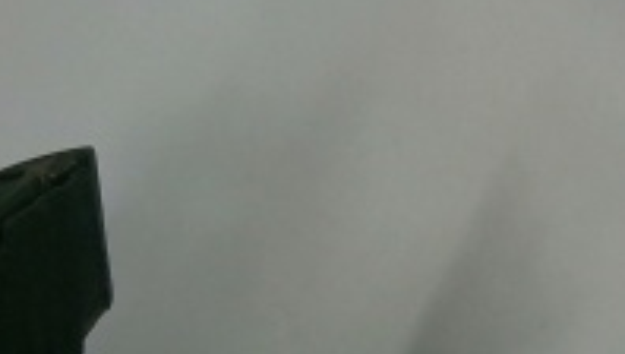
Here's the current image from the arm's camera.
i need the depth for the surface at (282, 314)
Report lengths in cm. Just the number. 18.9
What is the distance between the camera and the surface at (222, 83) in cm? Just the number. 22.0
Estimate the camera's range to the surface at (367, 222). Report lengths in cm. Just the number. 19.8
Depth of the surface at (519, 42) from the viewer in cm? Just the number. 22.2
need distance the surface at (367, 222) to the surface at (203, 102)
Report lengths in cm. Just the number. 6.5
